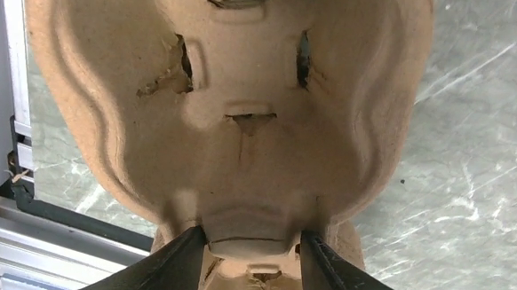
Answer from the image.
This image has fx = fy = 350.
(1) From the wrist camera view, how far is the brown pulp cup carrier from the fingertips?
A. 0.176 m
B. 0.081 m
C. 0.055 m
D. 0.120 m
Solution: C
